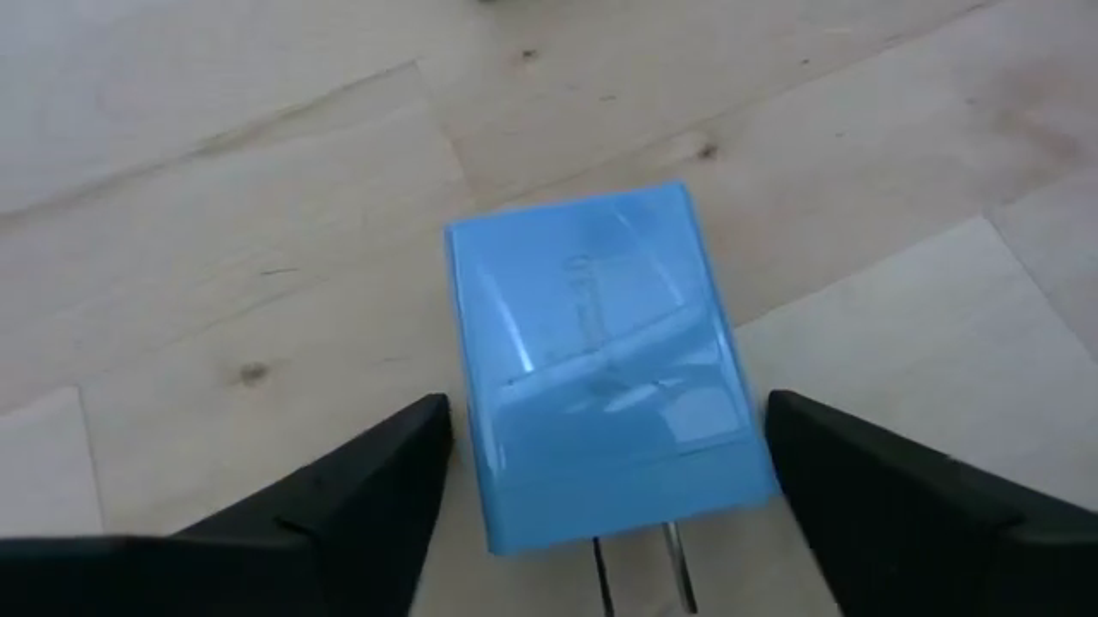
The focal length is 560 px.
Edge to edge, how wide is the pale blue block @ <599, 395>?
42 mm
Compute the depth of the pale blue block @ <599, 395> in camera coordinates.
84 mm
